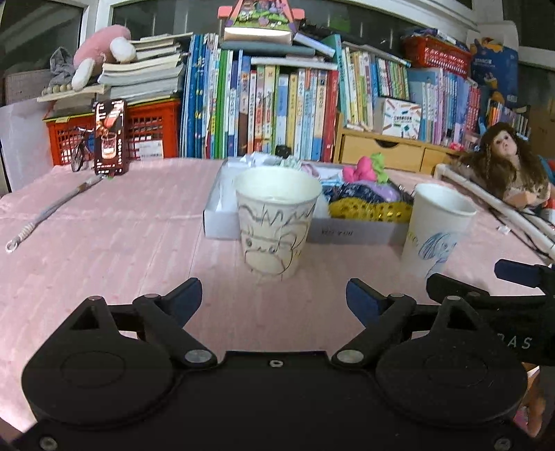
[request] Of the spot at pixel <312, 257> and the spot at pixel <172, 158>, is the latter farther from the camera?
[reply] yes
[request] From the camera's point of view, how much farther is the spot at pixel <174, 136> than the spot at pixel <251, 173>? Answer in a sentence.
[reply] From the camera, the spot at pixel <174, 136> is more distant than the spot at pixel <251, 173> by 27.3 centimeters.
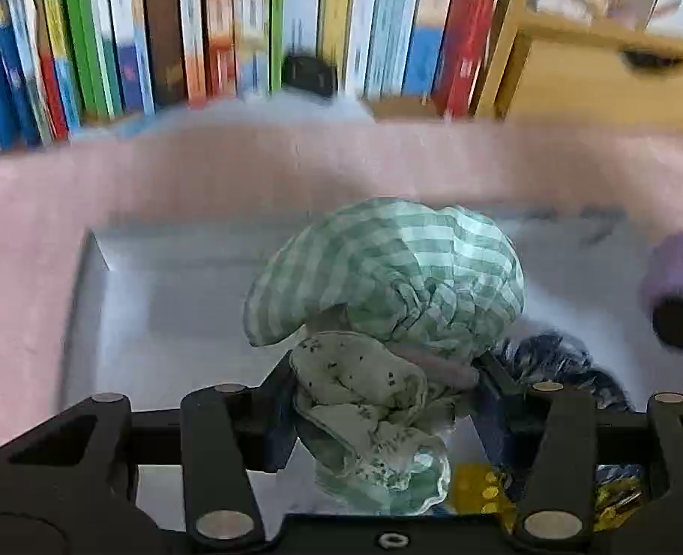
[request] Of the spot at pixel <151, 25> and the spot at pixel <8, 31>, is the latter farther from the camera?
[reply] no
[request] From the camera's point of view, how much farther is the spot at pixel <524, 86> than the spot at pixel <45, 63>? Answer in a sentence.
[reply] From the camera, the spot at pixel <524, 86> is more distant than the spot at pixel <45, 63> by 5.8 centimeters.
